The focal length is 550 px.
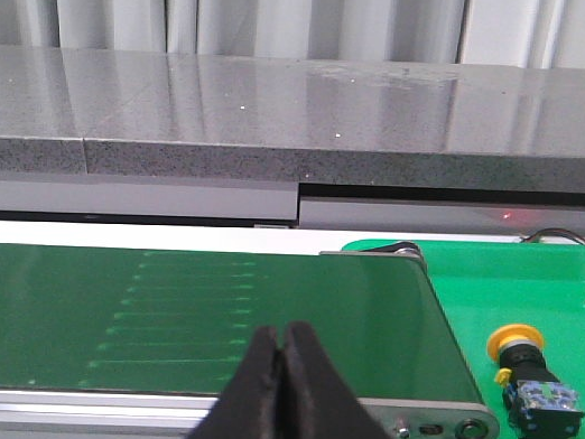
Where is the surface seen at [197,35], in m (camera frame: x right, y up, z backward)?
(-0.187, 0.364, -1.088)

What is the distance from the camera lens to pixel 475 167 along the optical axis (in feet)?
1.899

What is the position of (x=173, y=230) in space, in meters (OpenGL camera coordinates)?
(-0.129, -0.012, -0.594)

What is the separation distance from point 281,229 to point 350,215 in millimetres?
77

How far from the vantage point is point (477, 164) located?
1.895 feet

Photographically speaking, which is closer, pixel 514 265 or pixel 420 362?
pixel 420 362

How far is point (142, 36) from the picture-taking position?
1.086 metres

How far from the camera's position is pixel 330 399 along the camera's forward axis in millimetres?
83

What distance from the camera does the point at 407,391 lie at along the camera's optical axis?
0.284m

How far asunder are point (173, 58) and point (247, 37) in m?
0.170

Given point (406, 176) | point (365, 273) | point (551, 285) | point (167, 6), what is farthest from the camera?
point (167, 6)

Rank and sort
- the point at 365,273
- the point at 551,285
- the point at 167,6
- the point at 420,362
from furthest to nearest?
the point at 167,6 > the point at 551,285 > the point at 365,273 > the point at 420,362

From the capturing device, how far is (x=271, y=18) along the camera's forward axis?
1.104m

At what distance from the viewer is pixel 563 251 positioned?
1.702ft

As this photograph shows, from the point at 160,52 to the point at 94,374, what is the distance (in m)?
0.933

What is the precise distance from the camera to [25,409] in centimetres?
27.7

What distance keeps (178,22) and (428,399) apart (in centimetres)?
97.1

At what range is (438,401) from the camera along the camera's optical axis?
0.910 ft

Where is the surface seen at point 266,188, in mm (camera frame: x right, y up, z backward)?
(-28, 33, -594)

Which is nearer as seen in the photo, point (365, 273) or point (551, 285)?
point (365, 273)

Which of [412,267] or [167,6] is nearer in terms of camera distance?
[412,267]

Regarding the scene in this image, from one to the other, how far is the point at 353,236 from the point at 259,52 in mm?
654

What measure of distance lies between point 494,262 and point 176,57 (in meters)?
0.760
